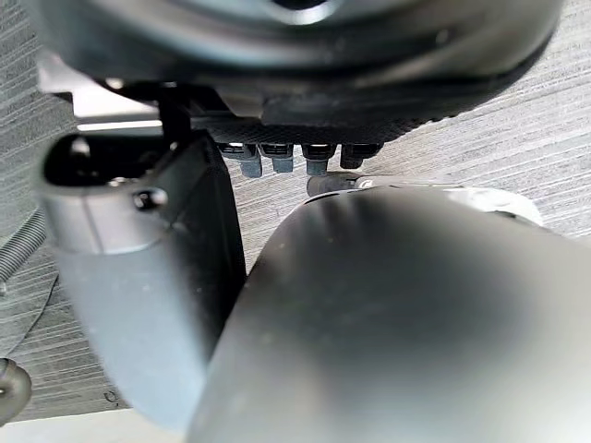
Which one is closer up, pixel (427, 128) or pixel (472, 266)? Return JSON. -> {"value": "pixel (472, 266)"}
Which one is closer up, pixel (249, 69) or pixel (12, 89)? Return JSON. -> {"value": "pixel (249, 69)"}
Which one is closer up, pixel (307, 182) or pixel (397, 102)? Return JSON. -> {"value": "pixel (397, 102)"}
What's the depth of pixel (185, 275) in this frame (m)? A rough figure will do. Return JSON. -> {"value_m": 0.06}
